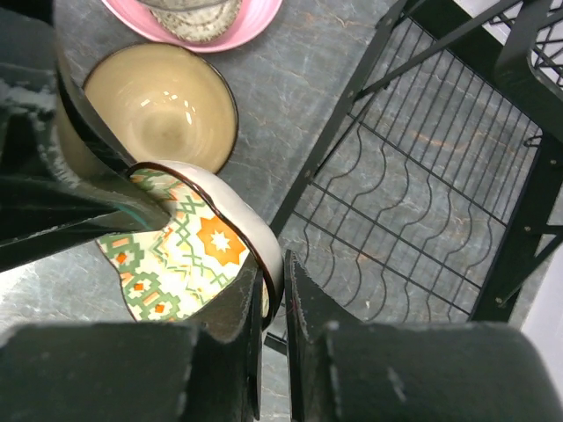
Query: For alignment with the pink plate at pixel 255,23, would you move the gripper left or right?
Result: Left.
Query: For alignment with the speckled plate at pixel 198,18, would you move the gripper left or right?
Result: Left.
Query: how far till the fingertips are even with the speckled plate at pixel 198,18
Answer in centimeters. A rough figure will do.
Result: 30 centimeters.
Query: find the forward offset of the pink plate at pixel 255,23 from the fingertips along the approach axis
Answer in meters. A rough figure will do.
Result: 0.30 meters.
